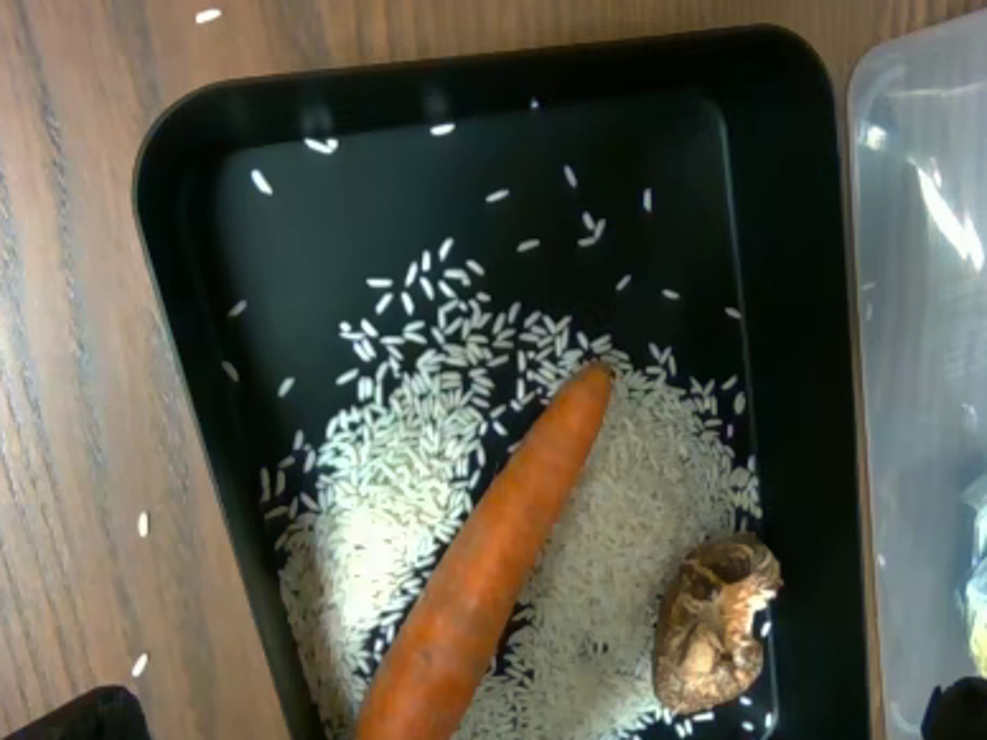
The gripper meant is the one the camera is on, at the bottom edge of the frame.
- alignment offset from the gripper's centerline to the black tray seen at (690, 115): right: 47 millimeters, up: 48 millimeters
- fingertips to the carrot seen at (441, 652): 145 millimeters
- the black tray camera depth: 258 millimeters
